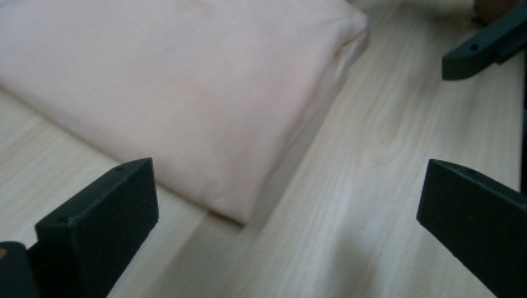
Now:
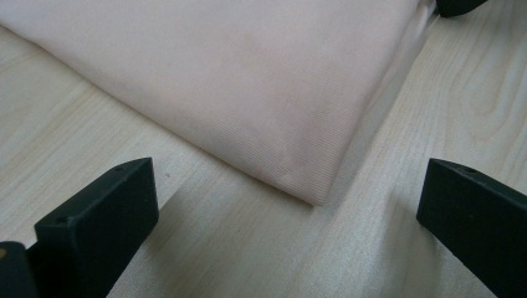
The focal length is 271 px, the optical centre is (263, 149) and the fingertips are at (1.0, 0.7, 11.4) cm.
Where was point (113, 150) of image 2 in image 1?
[66, 179]
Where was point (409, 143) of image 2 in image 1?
[327, 168]
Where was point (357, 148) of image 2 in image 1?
[283, 174]
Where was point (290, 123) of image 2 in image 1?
[224, 155]
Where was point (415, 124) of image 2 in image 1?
[332, 153]
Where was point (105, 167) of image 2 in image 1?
[57, 194]
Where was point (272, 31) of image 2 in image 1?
[214, 74]
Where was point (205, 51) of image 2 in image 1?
[154, 91]
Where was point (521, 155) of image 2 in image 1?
[411, 177]
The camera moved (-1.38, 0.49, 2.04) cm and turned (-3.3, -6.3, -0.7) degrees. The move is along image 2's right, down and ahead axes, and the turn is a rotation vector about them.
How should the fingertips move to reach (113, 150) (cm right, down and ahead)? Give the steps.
Same point in image 1: (66, 179)
Lens distortion: small, but the parallax is too slight for a reliable depth
Depth by eye ≈ 10.9 cm
Right of the camera = (x - centre x) · depth / focal length = (113 - 263) · 10.9 / 271 = -6.0 cm
Down from the camera = (y - centre y) · depth / focal length = (150 - 149) · 10.9 / 271 = 0.0 cm
Offset = (right, down, depth) - fingertips = (-6.0, 0.0, 10.9) - (1.0, 0.7, 11.4) = (-7.0, -0.7, -0.5) cm
Is that point where the fingertips would close? no
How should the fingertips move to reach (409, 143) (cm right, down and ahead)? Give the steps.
Same point in image 1: (327, 168)
Lens distortion: small
With the camera's turn undone = (327, 168) rotated by (3.3, 6.3, 0.7) degrees = (359, 154)
Disparity in x = 359 - 409 = -50 px
Pixels from centre = 359 - 263 = 96 px
Depth = (focal length · move right - pixels from centre · move ahead) / disparity = (271 · (-1.38) - 96 · 2.04) / (-50) = (-373.98 - 195.84) / (-50) = -569.82 / (-50) = 11.4 cm
Right of the camera = (x - centre x) · depth / focal length = (409 - 263) · 11.4 / 271 = 6.1 cm
Down from the camera = (y - centre y) · depth / focal length = (143 - 149) · 11.4 / 271 = -0.3 cm
Offset = (right, down, depth) - fingertips = (6.1, -0.3, 11.4) - (1.0, 0.7, 11.4) = (5.1, -1.0, 0.0) cm
Is that point where the fingertips would close? no
